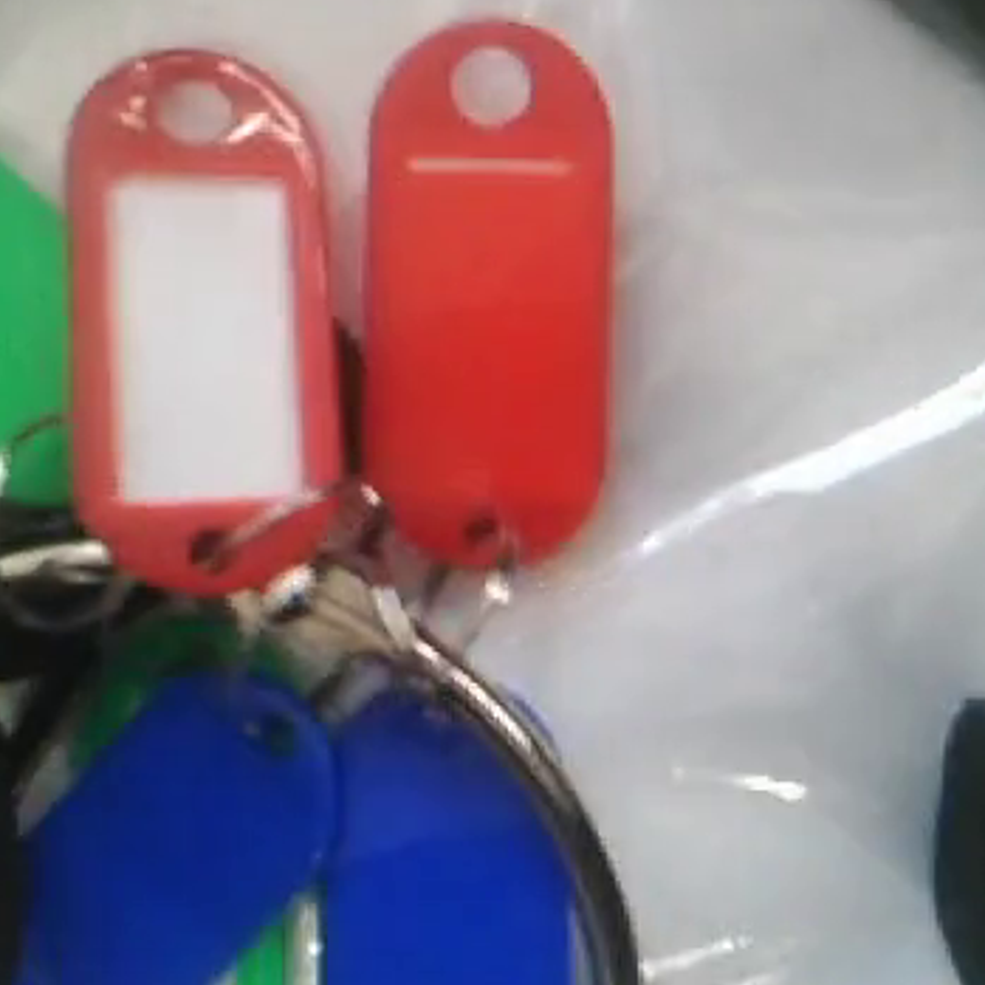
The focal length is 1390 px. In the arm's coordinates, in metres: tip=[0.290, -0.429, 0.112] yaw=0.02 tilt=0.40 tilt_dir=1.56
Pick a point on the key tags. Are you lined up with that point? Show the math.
Key tags: pixel (213, 328)
Going straight down, the gripper lands at: (478, 804)
Error right in the image ≈ -0.020 m
Error up in the image ≈ 0.039 m
Image right, in the arm's axes = (cos(yaw), sin(yaw)) = (cos(0.02), sin(0.02)) = (1.000, 0.020)
Image up, in the arm's axes = (-sin(yaw), cos(yaw)) = (-0.020, 1.000)
Move = error right × image right + error up × image up = -0.020 × (1.000, 0.020) + 0.039 × (-0.020, 1.000) = (-0.021, 0.039) m
Target = tip + move = (0.290, -0.429) + (-0.021, 0.039) = (0.269, -0.390) m
Distance to move = √((-0.021)² + 0.039²) = 0.044 m
Lined up (within 0.02 m)? 0.044 ≥ 0.02, so no
